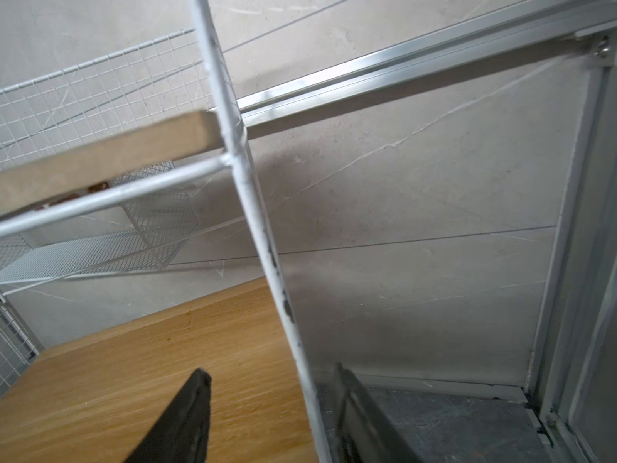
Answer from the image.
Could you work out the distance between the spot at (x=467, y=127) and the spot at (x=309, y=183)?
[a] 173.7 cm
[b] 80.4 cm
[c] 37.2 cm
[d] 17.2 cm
[d] 17.2 cm
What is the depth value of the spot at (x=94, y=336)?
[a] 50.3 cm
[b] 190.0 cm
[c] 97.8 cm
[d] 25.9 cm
[d] 25.9 cm
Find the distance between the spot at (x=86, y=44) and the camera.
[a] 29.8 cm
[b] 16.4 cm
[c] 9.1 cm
[a] 29.8 cm
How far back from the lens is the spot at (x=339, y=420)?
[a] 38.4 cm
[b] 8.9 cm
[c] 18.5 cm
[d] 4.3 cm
[b] 8.9 cm
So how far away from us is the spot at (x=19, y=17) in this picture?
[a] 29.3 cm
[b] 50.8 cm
[a] 29.3 cm
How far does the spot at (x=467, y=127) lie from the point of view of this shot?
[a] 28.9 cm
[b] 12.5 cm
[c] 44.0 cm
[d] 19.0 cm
[a] 28.9 cm
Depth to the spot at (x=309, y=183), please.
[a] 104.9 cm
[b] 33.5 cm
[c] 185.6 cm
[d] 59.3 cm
[b] 33.5 cm
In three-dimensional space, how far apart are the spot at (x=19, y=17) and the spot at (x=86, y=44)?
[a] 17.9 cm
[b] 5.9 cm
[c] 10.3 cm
[c] 10.3 cm
